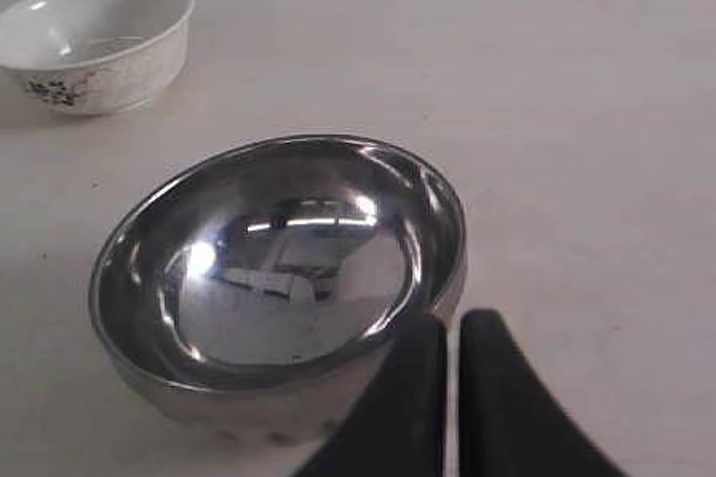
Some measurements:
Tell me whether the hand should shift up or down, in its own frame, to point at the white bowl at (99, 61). Down
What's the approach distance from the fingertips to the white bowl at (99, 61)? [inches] 13.3 inches
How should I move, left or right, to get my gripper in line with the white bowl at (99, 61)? Left
